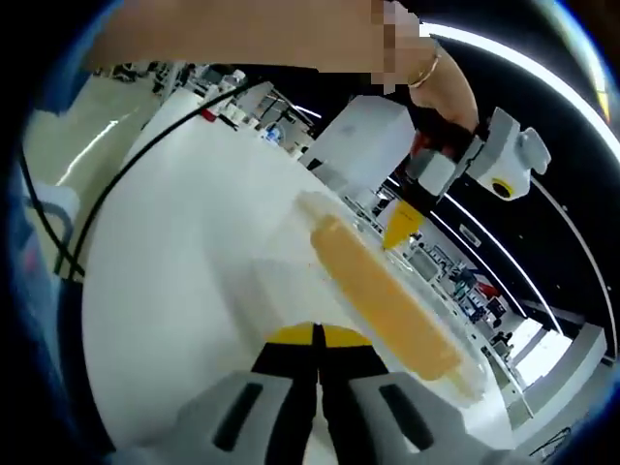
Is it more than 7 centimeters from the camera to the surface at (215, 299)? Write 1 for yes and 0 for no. 1
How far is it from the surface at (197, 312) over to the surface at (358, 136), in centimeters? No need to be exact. Best guess: 350 centimeters.
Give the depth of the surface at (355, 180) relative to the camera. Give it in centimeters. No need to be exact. The camera is 324 centimeters from the surface at (355, 180).
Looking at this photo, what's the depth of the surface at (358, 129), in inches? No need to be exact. It's 123 inches away.
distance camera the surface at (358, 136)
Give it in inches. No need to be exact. Depth: 122 inches.
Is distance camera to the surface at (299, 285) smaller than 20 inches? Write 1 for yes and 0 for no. 1
